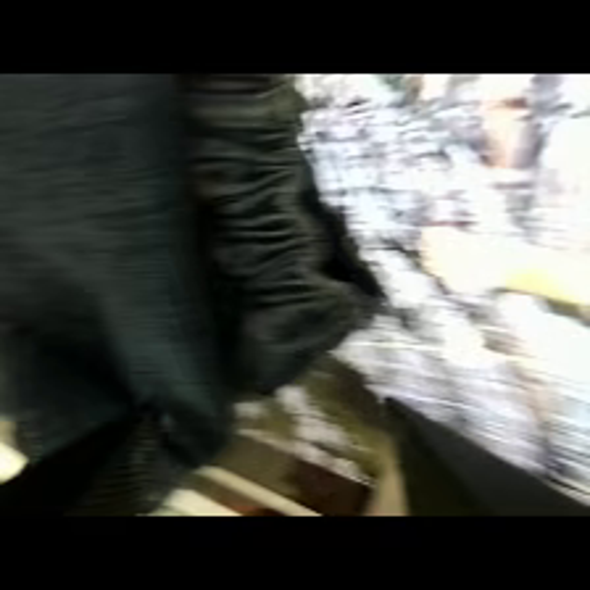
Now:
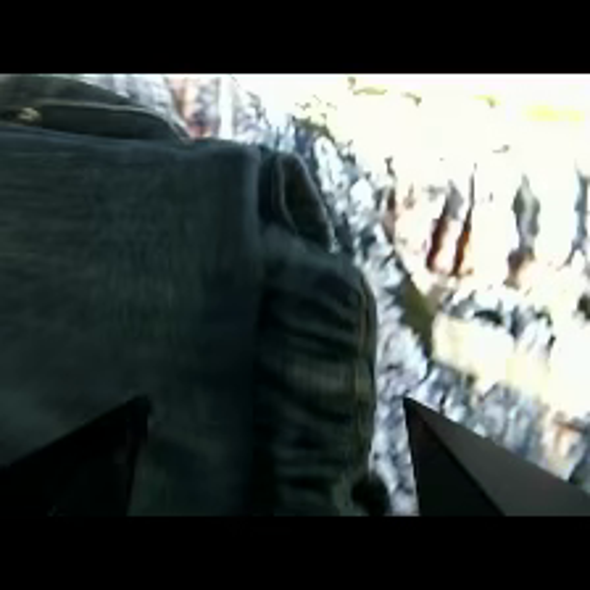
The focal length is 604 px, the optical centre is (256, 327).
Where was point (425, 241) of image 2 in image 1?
out of view
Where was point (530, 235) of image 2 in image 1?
out of view
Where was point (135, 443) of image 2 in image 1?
on the gripper
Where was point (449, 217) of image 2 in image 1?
out of view
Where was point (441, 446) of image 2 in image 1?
on the gripper
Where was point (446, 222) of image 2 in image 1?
out of view
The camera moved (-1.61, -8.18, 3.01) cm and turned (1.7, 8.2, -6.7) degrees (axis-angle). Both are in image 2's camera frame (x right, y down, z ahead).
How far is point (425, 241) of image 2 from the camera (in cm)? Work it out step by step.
Same point in image 1: out of view, so can't triangulate
Estimated depth ≈ 20.8 cm
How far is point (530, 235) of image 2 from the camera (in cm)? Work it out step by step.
Same point in image 1: out of view, so can't triangulate
Estimated depth ≈ 19.1 cm
